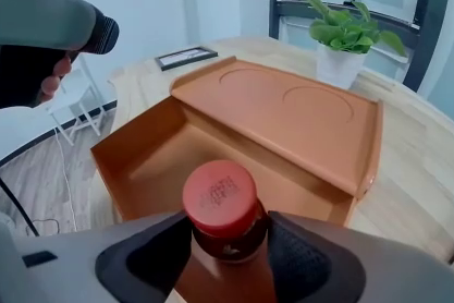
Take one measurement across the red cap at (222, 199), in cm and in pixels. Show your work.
Physical size ≈ 2.9 cm
Edges: (183, 199), (256, 199)
Size in the image = 256 − 183 = 73 px
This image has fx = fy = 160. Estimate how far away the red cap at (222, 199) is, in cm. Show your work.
Depth = focal length × physical size / size in the image = 160 × 2.9 / 73 = 6.4 cm
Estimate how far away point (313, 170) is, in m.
0.12
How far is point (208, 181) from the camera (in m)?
0.07
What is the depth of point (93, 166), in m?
1.15
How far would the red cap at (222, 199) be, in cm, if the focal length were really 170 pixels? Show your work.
Depth = focal length × physical size / size in the image = 170 × 2.9 / 73 = 6.8 cm
